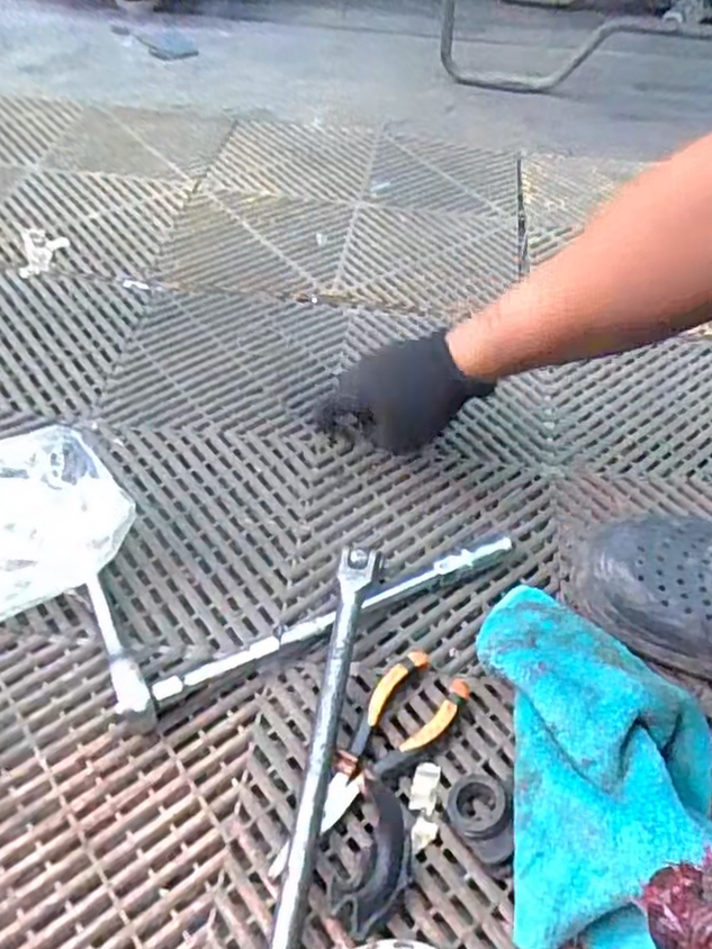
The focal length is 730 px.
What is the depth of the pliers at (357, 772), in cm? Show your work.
Opposite edges: (422, 651), (274, 879)
Actual size across the view ≈ 16.5 cm
Size in the image = √((422 - 274)² + (879 - 651)²) = 272 px
Distance = focal length · actual size / size in the image = 730 · 16.5 / 272 = 44.3 cm
